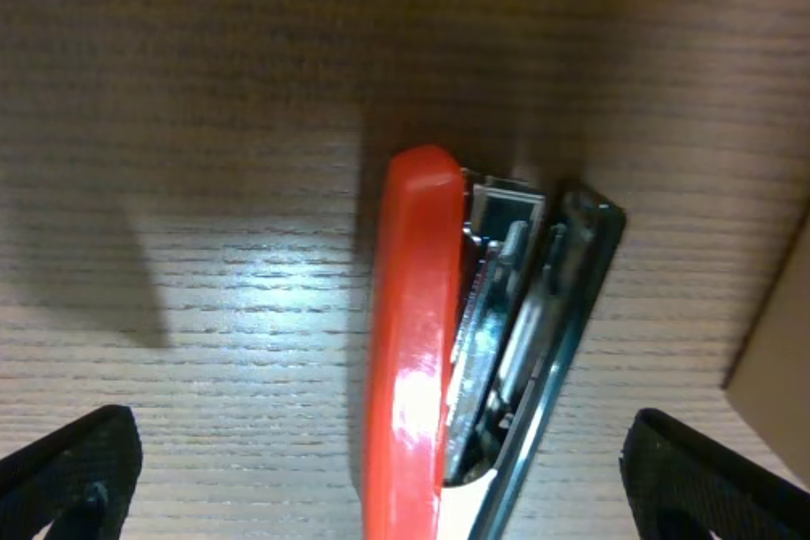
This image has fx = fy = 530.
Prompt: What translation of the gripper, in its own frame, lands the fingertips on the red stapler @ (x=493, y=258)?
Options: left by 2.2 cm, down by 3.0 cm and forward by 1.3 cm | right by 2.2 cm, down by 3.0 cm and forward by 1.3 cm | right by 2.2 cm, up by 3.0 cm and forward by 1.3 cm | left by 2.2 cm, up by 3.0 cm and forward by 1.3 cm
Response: right by 2.2 cm, up by 3.0 cm and forward by 1.3 cm

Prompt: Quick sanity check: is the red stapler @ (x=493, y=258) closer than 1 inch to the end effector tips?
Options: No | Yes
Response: No

